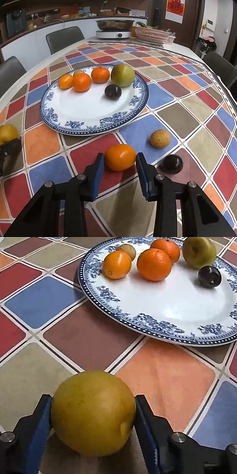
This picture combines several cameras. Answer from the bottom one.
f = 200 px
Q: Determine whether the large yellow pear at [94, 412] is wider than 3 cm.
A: yes
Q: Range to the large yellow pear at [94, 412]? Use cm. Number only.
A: 8.7
